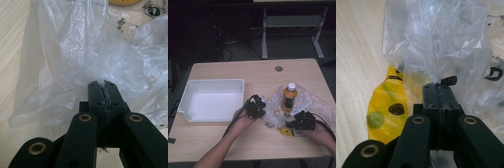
[request] Compute the depth of the surface at (68, 40) in camera coordinates.
[a] 12.2 cm
[b] 24.4 cm
[reply] [a]
[request] Is the surface at (115, 56) at less than 20 cm from the camera?
[a] No
[b] Yes
[reply] [b]
[request] Is the surface at (134, 38) less than 20 cm out from the lens?
[a] No
[b] Yes
[reply] [b]
[request] distance camera the surface at (94, 45)
[a] 12.3 cm
[b] 6.1 cm
[c] 49.9 cm
[d] 24.8 cm
[reply] [a]
[request] Give me the range from the camera to the surface at (74, 127).
[a] 6.5 cm
[b] 3.1 cm
[c] 28.9 cm
[d] 13.7 cm
[reply] [a]
[request] please estimate depth for the surface at (103, 83)
[a] 16.9 cm
[b] 43.4 cm
[c] 10.5 cm
[d] 27.1 cm
[reply] [c]
[request] Depth estimate for the surface at (113, 157), please.
[a] 5.5 cm
[b] 11.9 cm
[reply] [b]
